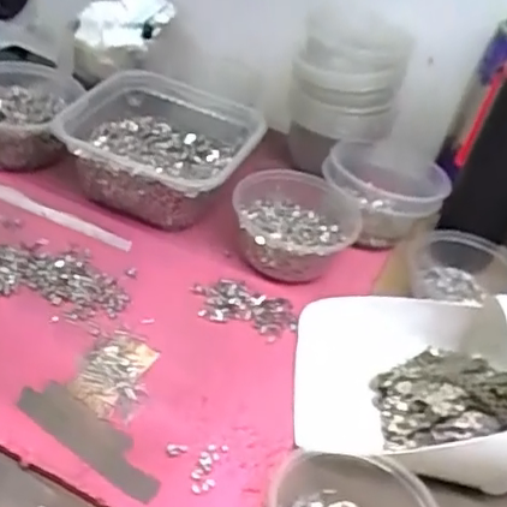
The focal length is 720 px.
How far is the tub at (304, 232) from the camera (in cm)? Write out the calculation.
Edges: (237, 224), (361, 224)
Actual span ≈ 11.7 cm
Apparent span = 361 − 237 = 124 px
Distance = focal length × actual span ÷ apparent span = 720 × 11.7 ÷ 124 = 67.9 cm
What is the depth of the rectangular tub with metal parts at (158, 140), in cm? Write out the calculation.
Edges: (59, 114), (230, 177)
Actual span ≈ 18.5 cm
Apparent span = √((230 − 59)² + (177 − 114)²) = 182 px
Distance = focal length × actual span ÷ apparent span = 720 × 18.5 ÷ 182 = 73.2 cm
